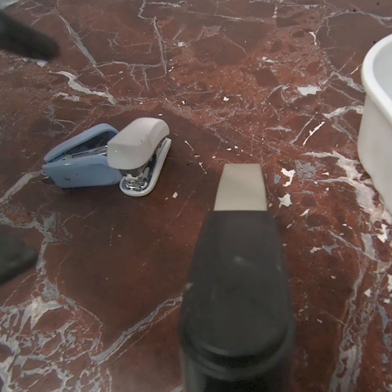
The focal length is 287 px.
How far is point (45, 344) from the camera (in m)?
0.170
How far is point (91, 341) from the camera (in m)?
0.168
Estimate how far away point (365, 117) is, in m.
0.183
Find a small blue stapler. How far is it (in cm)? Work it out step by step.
Pixel: (81, 166)
Edges: (78, 135), (82, 187)
Size in the image = sqrt((82 - 78)**2 + (187 - 135)**2) = 52 px
Physical size ~ 3.9 cm
Distance from the camera = focal length * physical size / size in the image = 287 * 3.9 / 52 = 21.5 cm
